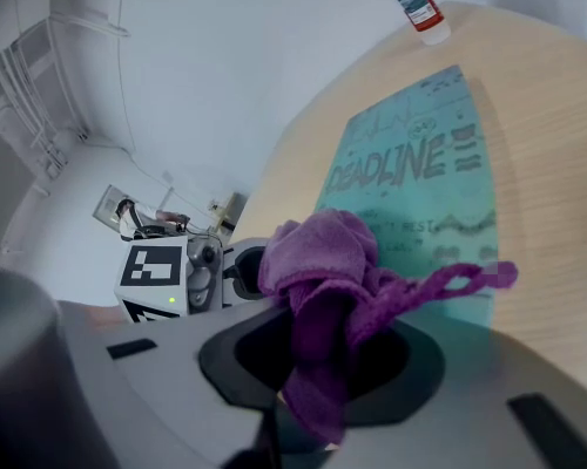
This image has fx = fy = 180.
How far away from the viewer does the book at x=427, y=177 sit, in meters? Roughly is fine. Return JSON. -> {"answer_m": 0.10}
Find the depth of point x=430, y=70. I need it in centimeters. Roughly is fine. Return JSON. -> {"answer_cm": 16}
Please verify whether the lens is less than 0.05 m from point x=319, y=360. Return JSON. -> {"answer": false}
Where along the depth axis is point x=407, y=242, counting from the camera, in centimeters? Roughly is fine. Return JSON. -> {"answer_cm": 10}
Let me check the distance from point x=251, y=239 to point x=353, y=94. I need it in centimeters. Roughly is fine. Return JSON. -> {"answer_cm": 44}
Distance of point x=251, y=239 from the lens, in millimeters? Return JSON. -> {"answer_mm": 234}
